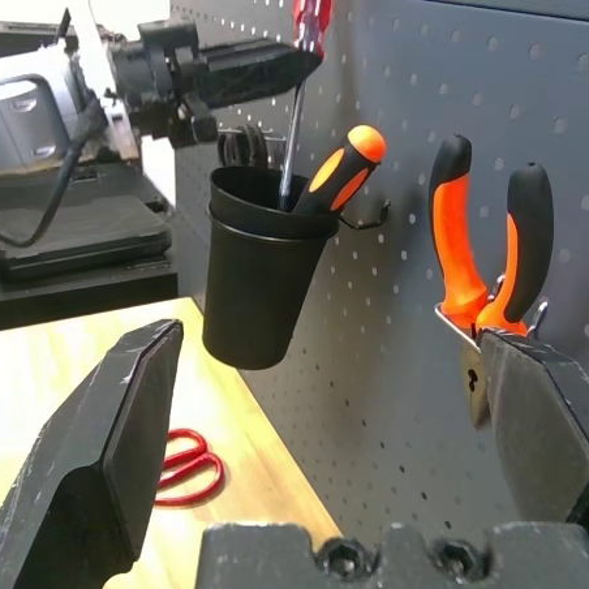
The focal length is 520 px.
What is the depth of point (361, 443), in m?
0.409
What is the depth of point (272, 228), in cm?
28.8
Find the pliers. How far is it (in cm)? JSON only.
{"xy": [467, 309], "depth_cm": 23.7}
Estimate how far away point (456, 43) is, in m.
0.257
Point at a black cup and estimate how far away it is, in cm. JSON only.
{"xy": [261, 272], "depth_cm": 30.6}
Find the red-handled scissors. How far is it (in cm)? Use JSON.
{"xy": [194, 459], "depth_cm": 52.2}
